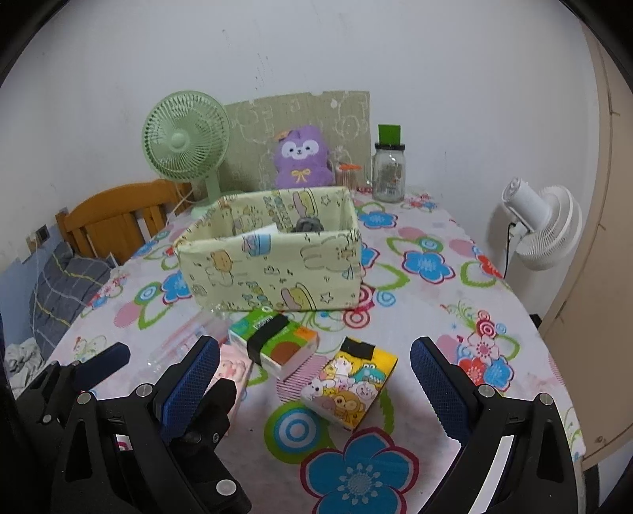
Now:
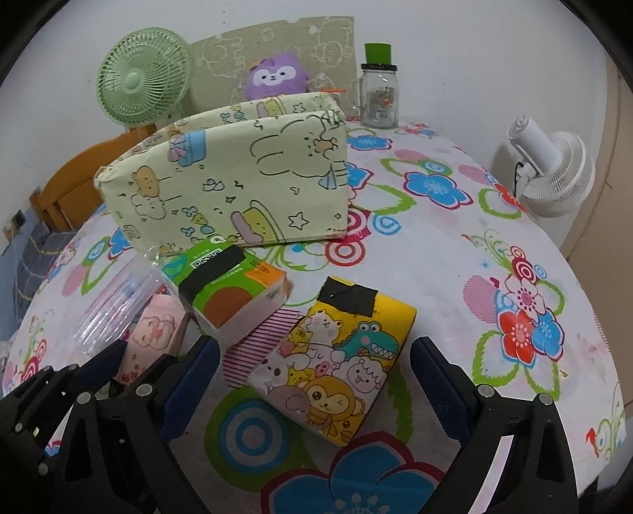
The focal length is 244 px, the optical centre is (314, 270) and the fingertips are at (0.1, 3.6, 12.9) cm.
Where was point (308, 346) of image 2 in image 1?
[334, 375]
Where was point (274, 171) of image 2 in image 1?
[314, 266]
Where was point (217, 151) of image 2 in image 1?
[278, 251]
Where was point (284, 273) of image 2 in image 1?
[316, 332]
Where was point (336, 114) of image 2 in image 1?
[357, 234]
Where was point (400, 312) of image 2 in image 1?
[388, 358]
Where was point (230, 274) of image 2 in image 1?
[282, 333]
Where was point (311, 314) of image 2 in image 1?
[336, 358]
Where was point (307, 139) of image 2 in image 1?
[337, 249]
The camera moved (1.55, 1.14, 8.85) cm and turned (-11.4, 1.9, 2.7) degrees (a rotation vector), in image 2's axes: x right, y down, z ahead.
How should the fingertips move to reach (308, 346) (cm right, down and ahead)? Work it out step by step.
Same point in image 1: (334, 375)
Lens distortion: too large to triangulate
Depth by eye ≈ 10.4 cm
Right of the camera = (x - centre x) × depth / focal length = (308 - 314) × 10.4 / 244 = -0.3 cm
Down from the camera = (y - centre y) × depth / focal length = (346 - 270) × 10.4 / 244 = 3.2 cm
Offset = (right, down, depth) - fingertips = (-0.3, 3.2, 10.4) - (0.1, 3.6, 12.9) = (-0.4, -0.4, -2.5) cm
If I closed now, would that point be between the fingertips? yes
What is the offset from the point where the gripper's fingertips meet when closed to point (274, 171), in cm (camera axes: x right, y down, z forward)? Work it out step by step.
Same point in image 1: (314, 266)
Lens distortion: too large to triangulate
Depth by eye ≈ 14.0 cm
Right of the camera ≈ -2.5 cm
Down from the camera ≈ -6.1 cm
Offset = (right, down, depth) - fingertips = (-2.5, -6.1, 14.0) - (0.1, 3.6, 12.9) = (-2.6, -9.7, 1.1) cm
If I closed now, would that point be between the fingertips? no
